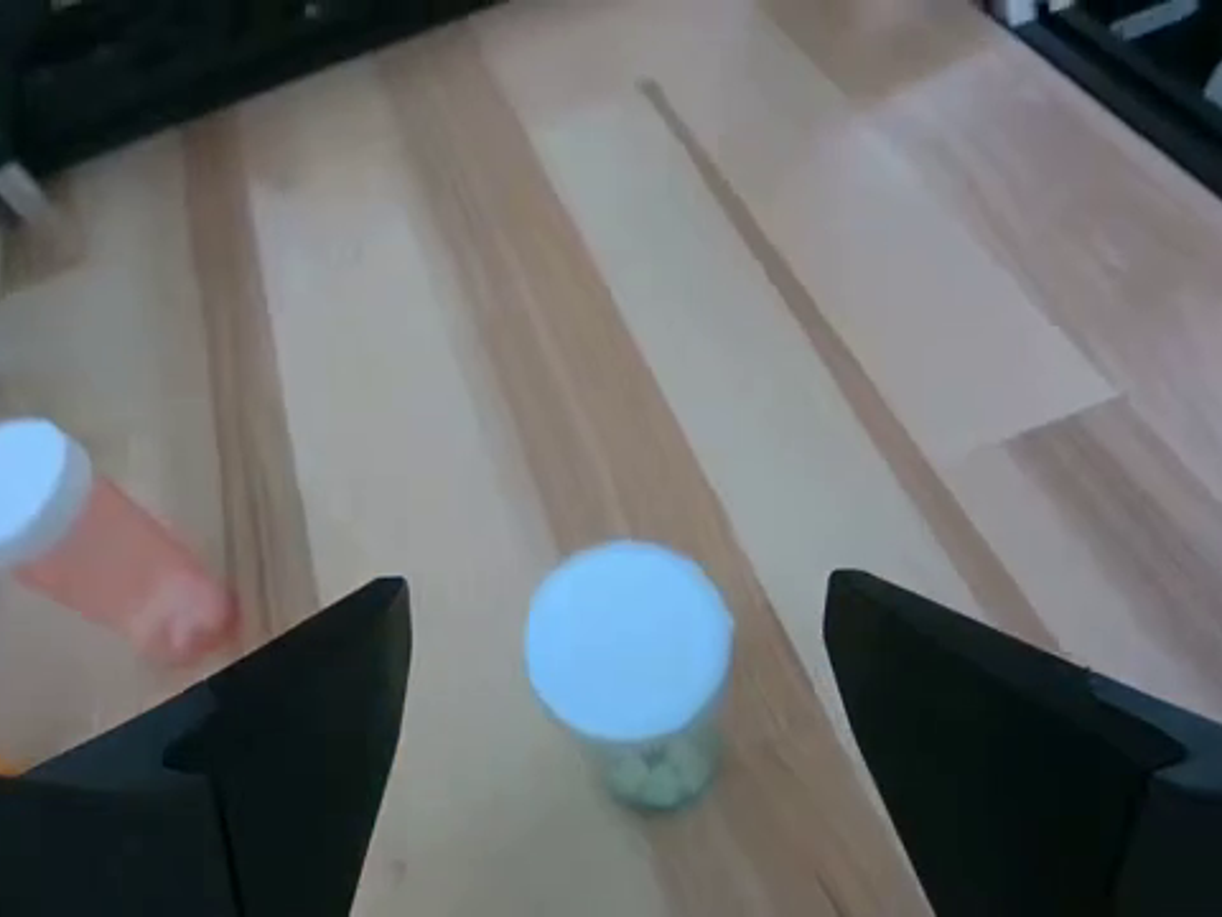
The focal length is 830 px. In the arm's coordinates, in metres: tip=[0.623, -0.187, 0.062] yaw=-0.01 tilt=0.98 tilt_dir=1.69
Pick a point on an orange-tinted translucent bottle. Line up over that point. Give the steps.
Orange-tinted translucent bottle: pixel (72, 531)
Where the gripper would land: (613, 610)
Gap right in the image ≈ -0.092 m
Gap up in the image ≈ 0.023 m
Image right, in the arm's axes = (cos(yaw), sin(yaw)) = (cos(-0.01), sin(-0.01)) = (1.000, -0.010)
Image up, in the arm's axes = (-sin(yaw), cos(yaw)) = (0.010, 1.000)
Move = gap right × image right + gap up × image up = -0.092 × (1.000, -0.010) + 0.023 × (0.010, 1.000) = (-0.092, 0.024) m
Goal = tip + move = (0.623, -0.187) + (-0.092, 0.024) = (0.531, -0.163) m
Length of the move = √((-0.092)² + 0.024²) = 0.095 m
Lined up before the move (within 0.02 m)? 0.095 ≥ 0.02, so no
